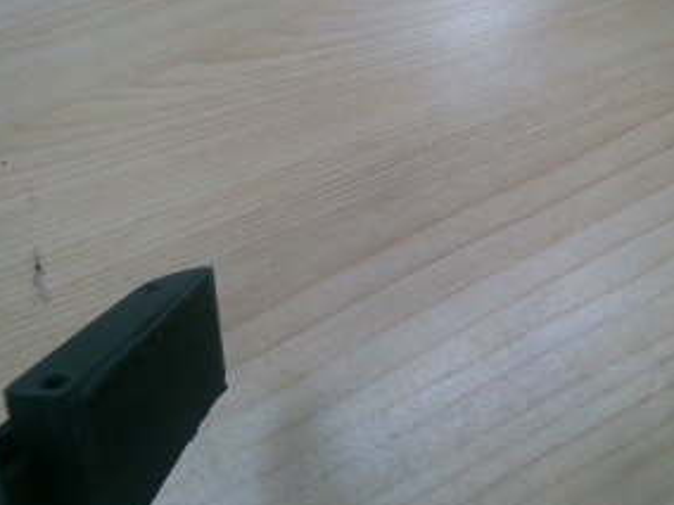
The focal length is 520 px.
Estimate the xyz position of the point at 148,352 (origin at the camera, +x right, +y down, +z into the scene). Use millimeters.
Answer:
(-25, 14, 74)

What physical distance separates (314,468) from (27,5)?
0.706ft

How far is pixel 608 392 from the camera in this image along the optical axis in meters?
0.111

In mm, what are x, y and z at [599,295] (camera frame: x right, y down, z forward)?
(66, 11, 123)

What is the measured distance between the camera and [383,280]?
0.135 meters

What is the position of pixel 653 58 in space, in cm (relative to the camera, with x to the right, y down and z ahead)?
(10.6, -6.5, 15.9)

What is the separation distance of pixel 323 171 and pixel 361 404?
7.0 centimetres

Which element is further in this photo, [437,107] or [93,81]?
[93,81]

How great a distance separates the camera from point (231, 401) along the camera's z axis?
0.126 m

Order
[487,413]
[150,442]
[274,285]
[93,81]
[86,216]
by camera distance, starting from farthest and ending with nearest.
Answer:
[93,81] → [86,216] → [274,285] → [487,413] → [150,442]

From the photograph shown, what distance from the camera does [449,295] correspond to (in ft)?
0.426

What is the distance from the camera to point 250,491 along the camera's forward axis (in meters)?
0.115

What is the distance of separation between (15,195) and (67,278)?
3.9 centimetres

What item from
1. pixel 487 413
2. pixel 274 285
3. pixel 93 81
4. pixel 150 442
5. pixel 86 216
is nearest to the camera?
pixel 150 442

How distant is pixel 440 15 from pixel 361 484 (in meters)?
0.159

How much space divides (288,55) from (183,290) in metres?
0.127

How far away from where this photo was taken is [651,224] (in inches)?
5.13

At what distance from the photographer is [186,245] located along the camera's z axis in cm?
15.1

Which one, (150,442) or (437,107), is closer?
(150,442)

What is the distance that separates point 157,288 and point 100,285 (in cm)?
7.3

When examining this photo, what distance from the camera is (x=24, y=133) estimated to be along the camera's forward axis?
18.3 cm

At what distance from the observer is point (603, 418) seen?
109 mm
